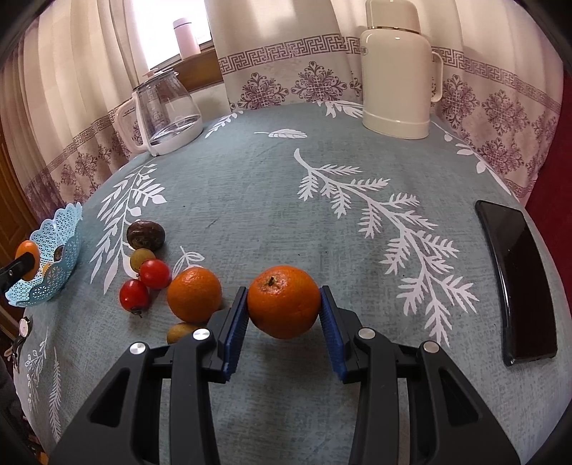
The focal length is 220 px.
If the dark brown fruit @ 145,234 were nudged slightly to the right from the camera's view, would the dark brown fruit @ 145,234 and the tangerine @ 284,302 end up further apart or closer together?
closer together

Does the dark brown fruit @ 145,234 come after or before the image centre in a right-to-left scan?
after

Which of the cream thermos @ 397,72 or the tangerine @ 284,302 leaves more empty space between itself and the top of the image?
the tangerine

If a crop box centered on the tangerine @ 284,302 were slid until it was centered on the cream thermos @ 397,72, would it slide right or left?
right

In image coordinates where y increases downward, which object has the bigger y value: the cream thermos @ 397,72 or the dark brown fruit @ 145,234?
the dark brown fruit

